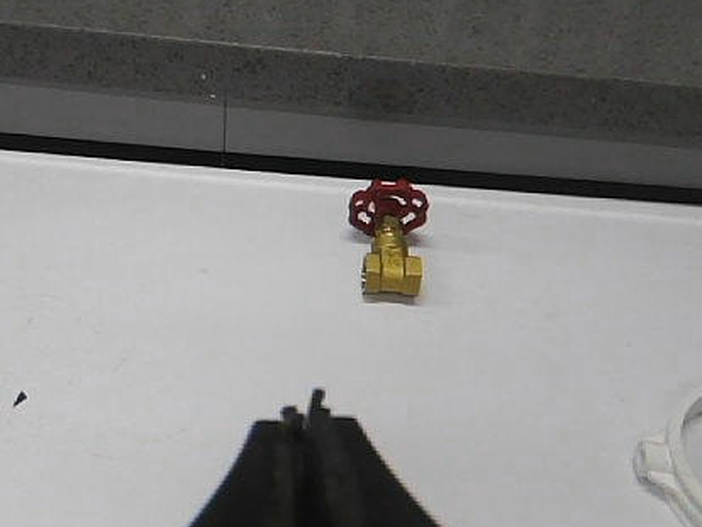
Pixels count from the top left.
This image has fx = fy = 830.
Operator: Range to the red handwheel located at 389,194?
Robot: around 529mm
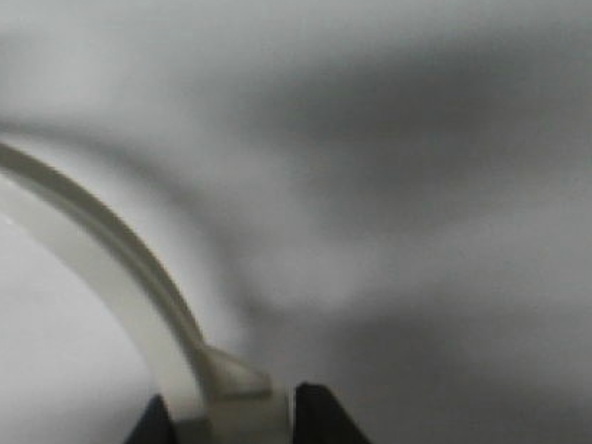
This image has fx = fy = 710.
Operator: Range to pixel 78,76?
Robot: around 143mm
